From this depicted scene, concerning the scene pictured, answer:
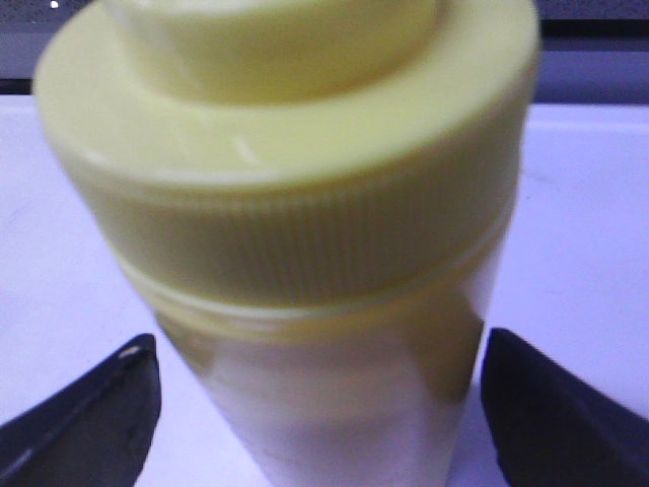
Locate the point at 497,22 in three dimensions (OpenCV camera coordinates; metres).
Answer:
(0.038, -0.047, 0.113)

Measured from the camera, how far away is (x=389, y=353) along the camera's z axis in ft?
0.31

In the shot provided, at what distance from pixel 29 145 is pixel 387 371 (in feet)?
1.11

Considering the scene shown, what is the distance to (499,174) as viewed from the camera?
11.1cm

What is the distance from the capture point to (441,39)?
9.8 cm

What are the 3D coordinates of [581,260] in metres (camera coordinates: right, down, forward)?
(0.109, 0.012, 0.215)

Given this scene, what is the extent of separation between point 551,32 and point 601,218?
0.10 metres

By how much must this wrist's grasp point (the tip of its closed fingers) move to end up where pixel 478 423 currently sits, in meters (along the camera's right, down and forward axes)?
(0.053, 0.036, 0.062)

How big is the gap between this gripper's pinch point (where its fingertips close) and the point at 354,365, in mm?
27

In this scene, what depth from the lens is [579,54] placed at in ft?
0.86

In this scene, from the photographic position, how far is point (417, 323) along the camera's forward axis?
97 mm

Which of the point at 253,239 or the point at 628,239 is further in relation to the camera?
the point at 628,239

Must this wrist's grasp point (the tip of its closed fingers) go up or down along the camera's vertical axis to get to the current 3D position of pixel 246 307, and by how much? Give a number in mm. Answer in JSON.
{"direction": "up", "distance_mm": 19}

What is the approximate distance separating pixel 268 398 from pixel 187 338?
0.75 inches

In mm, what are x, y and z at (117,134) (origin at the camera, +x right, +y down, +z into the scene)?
(-38, -18, 90)

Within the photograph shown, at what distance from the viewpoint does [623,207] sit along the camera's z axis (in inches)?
9.04

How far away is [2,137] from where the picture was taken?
1.169 feet

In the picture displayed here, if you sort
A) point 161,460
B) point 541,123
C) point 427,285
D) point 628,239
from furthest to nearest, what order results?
point 541,123
point 628,239
point 161,460
point 427,285

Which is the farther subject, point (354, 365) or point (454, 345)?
point (454, 345)

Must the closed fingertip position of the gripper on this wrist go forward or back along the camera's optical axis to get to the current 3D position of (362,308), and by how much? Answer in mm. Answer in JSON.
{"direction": "back", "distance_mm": 29}

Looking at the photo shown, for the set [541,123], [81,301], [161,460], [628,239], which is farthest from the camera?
[541,123]

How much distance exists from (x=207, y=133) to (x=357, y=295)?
1.49 inches

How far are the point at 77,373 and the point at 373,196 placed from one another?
0.630ft

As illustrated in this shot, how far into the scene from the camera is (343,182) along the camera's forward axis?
7.5 centimetres

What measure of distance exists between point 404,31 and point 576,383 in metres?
0.07

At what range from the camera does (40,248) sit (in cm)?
27.2
